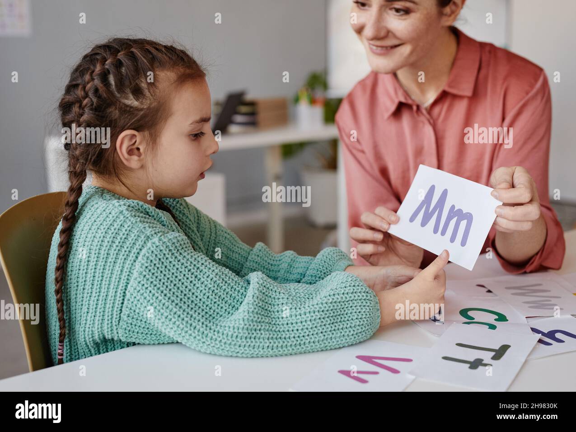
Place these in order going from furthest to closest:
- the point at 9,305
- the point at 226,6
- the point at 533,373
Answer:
the point at 226,6, the point at 9,305, the point at 533,373

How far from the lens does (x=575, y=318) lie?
948mm

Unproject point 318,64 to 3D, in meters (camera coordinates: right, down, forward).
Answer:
(0.24, -1.23, 4.70)

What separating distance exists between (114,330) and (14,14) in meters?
2.97

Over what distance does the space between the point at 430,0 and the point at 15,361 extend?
78.8 inches

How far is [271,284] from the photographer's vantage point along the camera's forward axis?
2.88 feet

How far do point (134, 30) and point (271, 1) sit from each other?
126 cm

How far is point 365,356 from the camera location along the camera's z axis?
82 centimetres

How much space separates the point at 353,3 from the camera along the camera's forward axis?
133cm

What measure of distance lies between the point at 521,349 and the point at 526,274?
1.40 feet

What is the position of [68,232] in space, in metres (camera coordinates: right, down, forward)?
(-0.33, 0.03, 0.88)

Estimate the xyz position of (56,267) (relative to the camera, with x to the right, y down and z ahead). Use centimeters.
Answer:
(-35, 8, 87)

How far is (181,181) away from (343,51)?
317 cm

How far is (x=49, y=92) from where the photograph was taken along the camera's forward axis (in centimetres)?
338

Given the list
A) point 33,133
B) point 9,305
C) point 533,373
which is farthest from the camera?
point 33,133

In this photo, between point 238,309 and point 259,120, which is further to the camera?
point 259,120

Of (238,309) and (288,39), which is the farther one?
(288,39)

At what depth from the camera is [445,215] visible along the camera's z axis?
3.35 feet

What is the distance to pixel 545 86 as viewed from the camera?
1340mm

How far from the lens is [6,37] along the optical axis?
322 cm

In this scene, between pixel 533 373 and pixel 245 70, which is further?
pixel 245 70

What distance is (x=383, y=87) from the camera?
4.83 ft

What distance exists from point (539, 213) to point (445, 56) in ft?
1.84
